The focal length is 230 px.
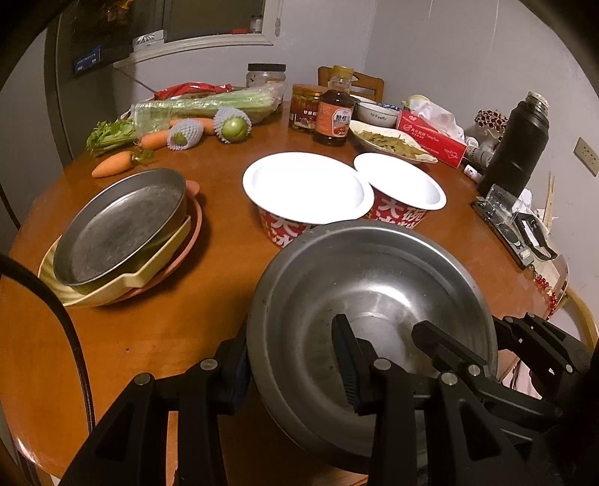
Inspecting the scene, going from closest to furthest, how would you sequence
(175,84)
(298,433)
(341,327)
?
(298,433)
(341,327)
(175,84)

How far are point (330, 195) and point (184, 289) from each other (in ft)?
0.511

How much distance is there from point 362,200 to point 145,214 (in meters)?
0.187

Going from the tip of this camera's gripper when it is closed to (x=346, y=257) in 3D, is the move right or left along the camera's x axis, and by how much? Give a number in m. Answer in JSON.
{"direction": "right", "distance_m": 0.032}

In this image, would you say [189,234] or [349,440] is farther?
[189,234]

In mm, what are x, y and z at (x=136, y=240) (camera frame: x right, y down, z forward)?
(-127, -17, 148)

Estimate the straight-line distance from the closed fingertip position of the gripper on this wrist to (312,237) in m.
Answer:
0.049

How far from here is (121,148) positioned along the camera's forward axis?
32.5 cm

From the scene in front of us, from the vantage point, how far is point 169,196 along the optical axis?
0.177 meters

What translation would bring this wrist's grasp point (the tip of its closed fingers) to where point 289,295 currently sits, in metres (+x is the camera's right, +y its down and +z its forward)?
(-0.004, -0.016, -0.006)

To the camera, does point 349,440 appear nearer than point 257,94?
Yes

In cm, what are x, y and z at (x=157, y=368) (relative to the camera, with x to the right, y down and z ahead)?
(-9.4, 7.2, 12.1)

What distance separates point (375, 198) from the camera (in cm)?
20.8

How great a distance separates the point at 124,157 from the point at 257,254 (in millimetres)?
281

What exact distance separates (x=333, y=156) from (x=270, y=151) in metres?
0.103

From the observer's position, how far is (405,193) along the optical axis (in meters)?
0.254

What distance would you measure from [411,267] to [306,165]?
138 mm

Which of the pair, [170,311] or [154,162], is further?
[154,162]

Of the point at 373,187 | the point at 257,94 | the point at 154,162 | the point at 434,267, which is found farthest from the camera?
the point at 257,94

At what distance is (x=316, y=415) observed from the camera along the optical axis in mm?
99

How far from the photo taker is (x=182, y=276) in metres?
0.171

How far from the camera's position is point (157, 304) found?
0.151 m

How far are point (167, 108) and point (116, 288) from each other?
37.0 centimetres

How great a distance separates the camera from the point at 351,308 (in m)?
0.152

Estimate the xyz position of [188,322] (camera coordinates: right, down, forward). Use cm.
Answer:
(-7.8, 4.3, 14.7)

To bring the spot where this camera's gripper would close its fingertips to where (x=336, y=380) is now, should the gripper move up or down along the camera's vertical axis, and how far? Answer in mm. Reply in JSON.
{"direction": "down", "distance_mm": 36}

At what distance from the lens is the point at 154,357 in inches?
4.96
